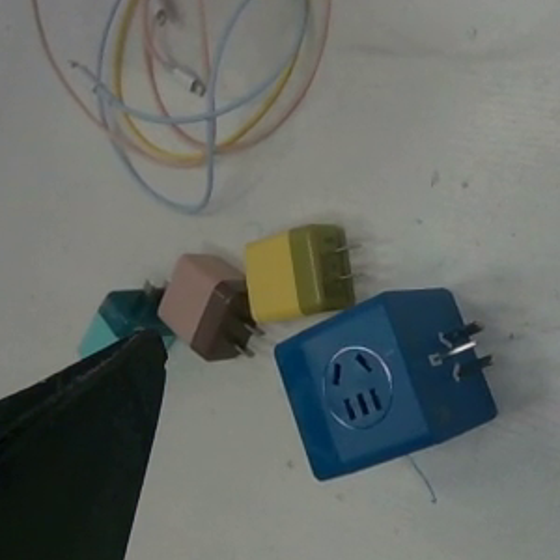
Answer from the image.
If a printed copy of the photo were rotated by 180 degrees twice, where would the blue cube socket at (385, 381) be, left or right?
right
After exchanging the two side halves of this picture, would the left half contain the blue cube socket?
yes
